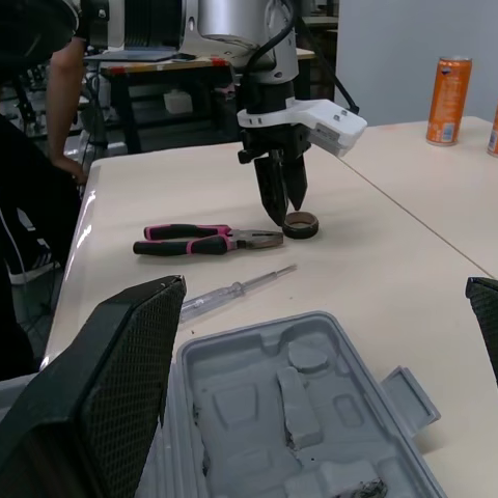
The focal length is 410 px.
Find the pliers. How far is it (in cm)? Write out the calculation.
Position in the image: (214, 239)
Edge pixels: (145, 240), (282, 240)
Span in the image = 282 - 145 = 137 px
Real span ~ 15.2 cm
Distance = focal length * real span / span in the image = 410 * 15.2 / 137 = 45.5 cm
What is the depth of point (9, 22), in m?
0.258
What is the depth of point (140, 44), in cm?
29.6
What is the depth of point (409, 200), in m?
0.526
